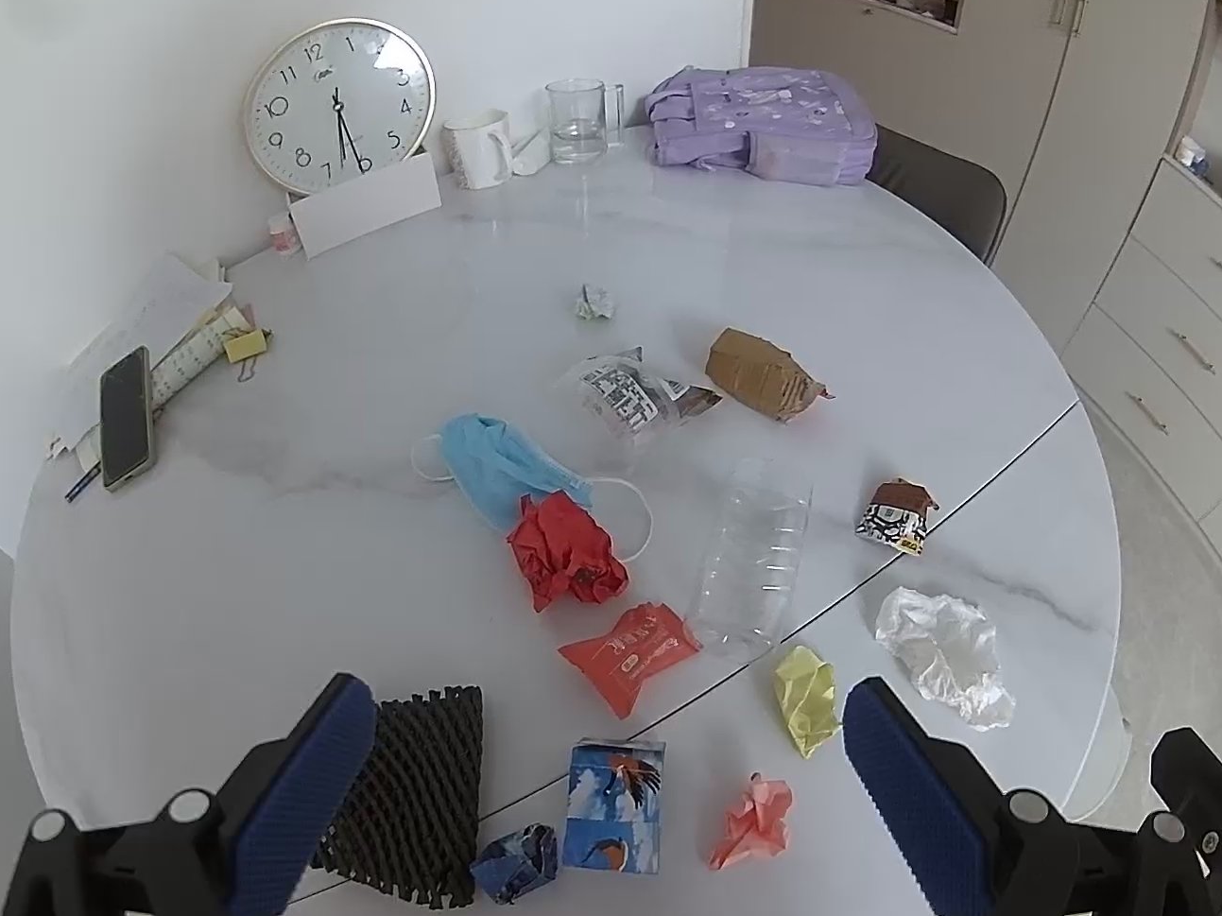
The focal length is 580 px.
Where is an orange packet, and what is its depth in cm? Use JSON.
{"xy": [630, 653], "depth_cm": 32.9}
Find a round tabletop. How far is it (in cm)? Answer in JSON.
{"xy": [260, 576], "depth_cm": 38.7}
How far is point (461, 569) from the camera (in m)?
0.387
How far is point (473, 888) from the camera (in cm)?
27.8
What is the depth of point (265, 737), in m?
0.324
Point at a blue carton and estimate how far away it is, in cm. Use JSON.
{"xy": [616, 804], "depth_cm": 27.6}
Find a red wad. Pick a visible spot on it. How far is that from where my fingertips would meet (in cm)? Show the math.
Where the fingertips would meet: pixel (605, 681), depth ≈ 13.1 cm
Red wad: pixel (567, 552), depth ≈ 35.1 cm
Forward = object depth - fingertip depth = 35.1 - 13.1 = 22.0 cm
Right of the fingertips ≈ -2.3 cm
Down from the fingertips ≈ -2.1 cm
Total distance = √(forward² + right² + down²) = √(22.0² + (-2.3)² + (-2.1)²) = 22.2 cm
